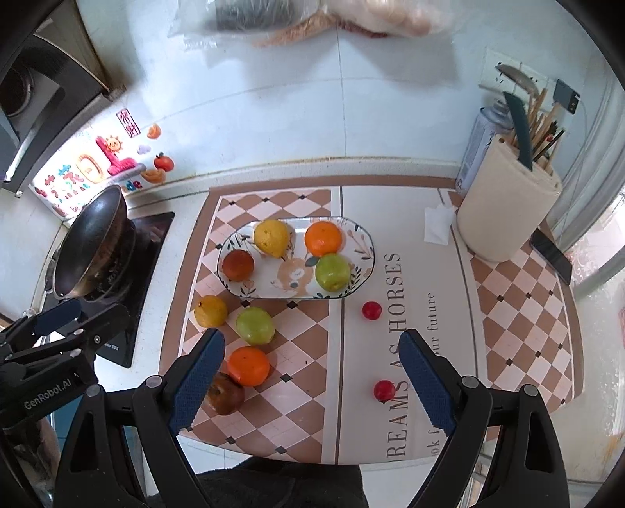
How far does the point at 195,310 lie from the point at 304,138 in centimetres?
39.1

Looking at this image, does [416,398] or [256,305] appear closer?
[416,398]

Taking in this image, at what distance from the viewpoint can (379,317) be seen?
1.211 feet

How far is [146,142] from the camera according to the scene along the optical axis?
1.393 feet

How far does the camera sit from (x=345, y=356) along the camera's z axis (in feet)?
1.143

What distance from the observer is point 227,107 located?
1.240 feet

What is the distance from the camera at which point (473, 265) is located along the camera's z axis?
0.385 meters

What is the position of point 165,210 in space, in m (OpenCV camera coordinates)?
(-0.401, -0.154, 0.568)

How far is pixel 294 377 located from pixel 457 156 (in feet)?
1.859

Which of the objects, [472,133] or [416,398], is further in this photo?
[472,133]

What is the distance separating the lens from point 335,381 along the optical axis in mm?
332

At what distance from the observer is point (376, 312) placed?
353mm

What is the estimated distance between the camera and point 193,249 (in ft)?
1.589

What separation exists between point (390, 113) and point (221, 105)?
32.7 cm

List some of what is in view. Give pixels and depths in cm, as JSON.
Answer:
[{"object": "cream utensil holder", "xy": [508, 203], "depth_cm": 27.5}, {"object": "folded tissue", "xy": [438, 224], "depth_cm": 41.6}]

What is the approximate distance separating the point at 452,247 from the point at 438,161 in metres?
0.215

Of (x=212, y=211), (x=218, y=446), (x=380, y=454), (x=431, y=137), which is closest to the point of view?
(x=380, y=454)

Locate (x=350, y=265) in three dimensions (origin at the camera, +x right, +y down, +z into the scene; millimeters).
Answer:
(67, 0, 410)
